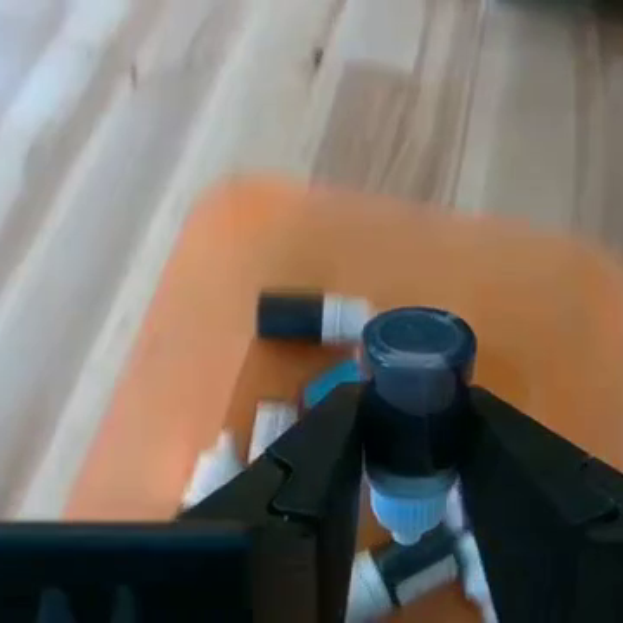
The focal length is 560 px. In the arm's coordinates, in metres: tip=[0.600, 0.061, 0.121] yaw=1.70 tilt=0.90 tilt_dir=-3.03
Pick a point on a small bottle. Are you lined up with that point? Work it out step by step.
Small bottle: pixel (414, 385)
Going straight down, the gripper lands at: (418, 414)
Gap right in the image: about -0.004 m
Gap up in the image: about -0.006 m (measured in the arm's xy plane; from this camera angle, the point appears above the landing spot)
Image right, in the arm's axes = (cos(yaw), sin(yaw)) = (cos(1.70), sin(1.70)) = (-0.129, 0.992)
Image up, in the arm's axes = (-sin(yaw), cos(yaw)) = (-0.992, -0.129)
Move = gap right * image right + gap up * image up = -0.004 * (-0.129, 0.992) + (-0.006) * (-0.992, -0.129) = (0.006, -0.003) m
Goal = tip + move = (0.600, 0.061) + (0.006, -0.003) = (0.606, 0.058) m
Distance to move = sqrt(0.006^2 + (-0.003)^2) = 0.007 m
Lined up (within 0.02 m)? 0.007 < 0.02, so yes
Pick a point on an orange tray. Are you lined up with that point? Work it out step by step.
Orange tray: pixel (571, 348)
Going straight down, the gripper lands at: (418, 414)
Gap right in the image: about 0.071 m
Gap up in the image: about 0.061 m
Image right, in the arm's axes = (cos(yaw), sin(yaw)) = (cos(1.70), sin(1.70)) = (-0.129, 0.992)
Image up, in the arm's axes = (-sin(yaw), cos(yaw)) = (-0.992, -0.129)
Move = gap right * image right + gap up * image up = 0.071 * (-0.129, 0.992) + 0.061 * (-0.992, -0.129) = (-0.070, 0.063) m
Goal = tip + move = (0.600, 0.061) + (-0.070, 0.063) = (0.530, 0.124) m
Distance to move = sqrt((-0.070)^2 + 0.063^2) = 0.094 m
Lined up (within 0.02 m)? 0.094 >= 0.02, so no
